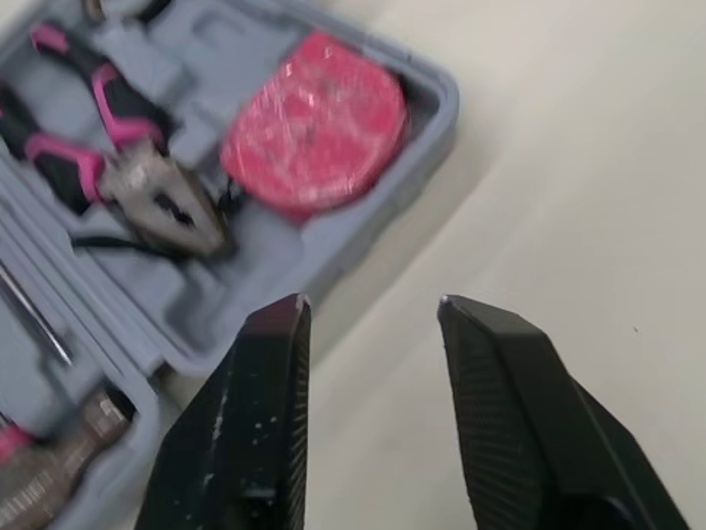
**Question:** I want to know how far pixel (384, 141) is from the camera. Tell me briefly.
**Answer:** Pixel (384, 141) is at a depth of 16.0 cm.

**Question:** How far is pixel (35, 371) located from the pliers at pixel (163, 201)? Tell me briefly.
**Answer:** As the crow flies, pixel (35, 371) to the pliers at pixel (163, 201) is 6.6 cm.

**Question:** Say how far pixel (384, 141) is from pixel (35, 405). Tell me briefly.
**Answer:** distance from pixel (384, 141) to pixel (35, 405) is roughly 13.0 cm

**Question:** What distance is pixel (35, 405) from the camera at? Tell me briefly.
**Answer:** Pixel (35, 405) sits 16.6 cm from the camera.

